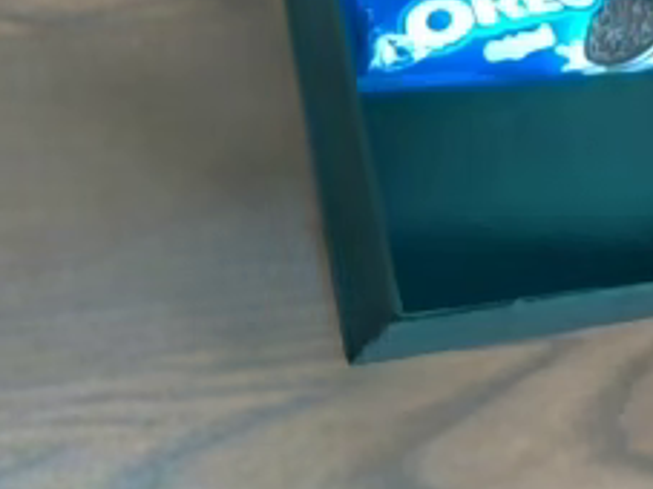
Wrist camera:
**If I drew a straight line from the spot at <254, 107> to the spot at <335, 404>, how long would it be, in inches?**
5.3

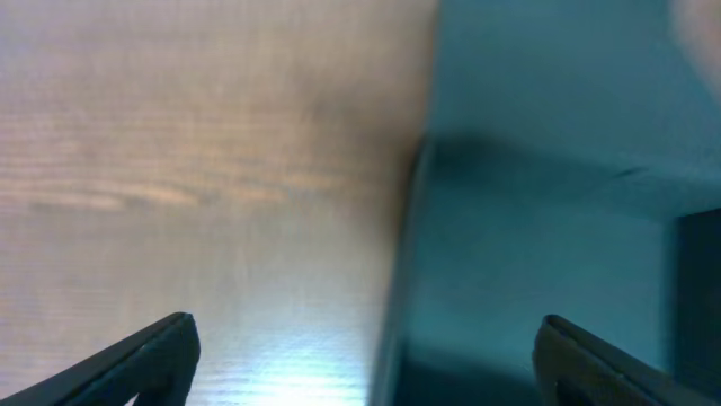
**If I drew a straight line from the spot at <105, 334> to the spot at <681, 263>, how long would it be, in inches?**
16.8

